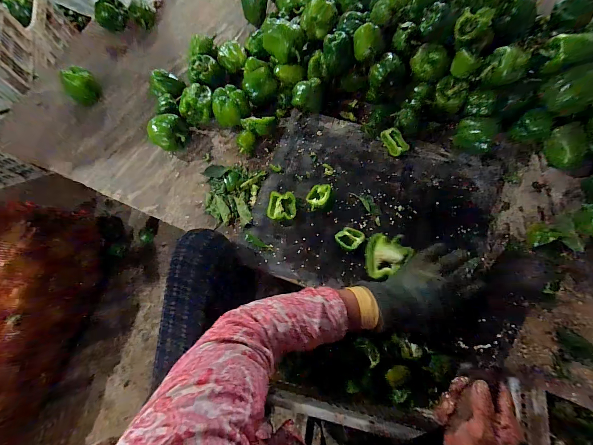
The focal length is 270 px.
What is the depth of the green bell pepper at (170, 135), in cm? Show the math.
Edges: (146, 131), (189, 131)
Actual span ≈ 9.5 cm
Span in the image = 189 − 146 = 43 px
Distance from the camera = focal length × actual span ÷ span in the image = 270 × 9.5 ÷ 43 = 59.7 cm
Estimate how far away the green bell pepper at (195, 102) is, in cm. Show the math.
Edges: (195, 82), (195, 126)
Actual span ≈ 10.2 cm
Span in the image = 126 − 82 = 44 px
Distance from the camera = focal length × actual span ÷ span in the image = 270 × 10.2 ÷ 44 = 62.6 cm
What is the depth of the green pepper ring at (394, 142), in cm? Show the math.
Edges: (385, 129), (402, 155)
Actual span ≈ 6.4 cm
Span in the image = √((402 − 385)² + (155 − 129)²) = 31 px
Distance from the camera = focal length × actual span ÷ span in the image = 270 × 6.4 ÷ 31 = 55.7 cm
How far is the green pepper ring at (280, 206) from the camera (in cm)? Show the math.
Edges: (266, 209), (297, 209)
Actual span ≈ 6.0 cm
Span in the image = 297 − 266 = 31 px
Distance from the camera = focal length × actual span ÷ span in the image = 270 × 6.0 ÷ 31 = 52.3 cm
